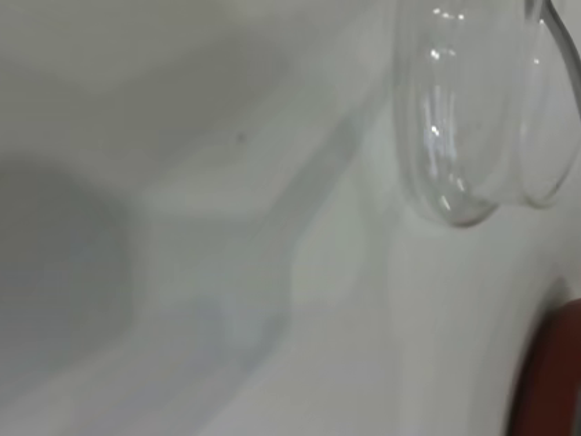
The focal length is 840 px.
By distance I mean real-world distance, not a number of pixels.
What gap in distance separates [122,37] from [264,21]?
3.0 cm

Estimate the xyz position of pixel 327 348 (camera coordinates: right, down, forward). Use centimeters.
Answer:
(0.8, 2.7, 17.6)

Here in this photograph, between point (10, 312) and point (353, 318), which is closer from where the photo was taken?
point (10, 312)

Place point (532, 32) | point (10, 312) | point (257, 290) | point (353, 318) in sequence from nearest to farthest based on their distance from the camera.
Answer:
point (10, 312)
point (257, 290)
point (353, 318)
point (532, 32)

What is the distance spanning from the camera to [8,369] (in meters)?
0.103

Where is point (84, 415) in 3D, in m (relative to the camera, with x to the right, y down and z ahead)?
(-0.028, 0.027, 0.116)

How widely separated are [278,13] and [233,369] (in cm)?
6.0

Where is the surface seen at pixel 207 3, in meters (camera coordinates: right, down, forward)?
(-0.011, -0.029, 0.119)

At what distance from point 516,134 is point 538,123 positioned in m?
0.022

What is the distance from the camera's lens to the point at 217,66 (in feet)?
0.406

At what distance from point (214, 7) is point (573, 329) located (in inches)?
9.81

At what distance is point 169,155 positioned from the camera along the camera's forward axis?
119 millimetres

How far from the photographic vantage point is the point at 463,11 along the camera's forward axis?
195 mm

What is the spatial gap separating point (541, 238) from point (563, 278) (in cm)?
5.7

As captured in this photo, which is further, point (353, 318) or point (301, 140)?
point (353, 318)

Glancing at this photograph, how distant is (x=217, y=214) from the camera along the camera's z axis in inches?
5.17

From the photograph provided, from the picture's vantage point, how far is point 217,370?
0.465 ft

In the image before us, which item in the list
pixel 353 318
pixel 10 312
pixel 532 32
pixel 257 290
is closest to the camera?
pixel 10 312

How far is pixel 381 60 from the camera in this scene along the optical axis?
0.546 feet

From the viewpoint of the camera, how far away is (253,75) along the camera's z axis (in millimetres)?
132

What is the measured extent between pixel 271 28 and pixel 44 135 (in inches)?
1.81

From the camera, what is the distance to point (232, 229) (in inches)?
5.36

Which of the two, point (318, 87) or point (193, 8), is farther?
point (318, 87)
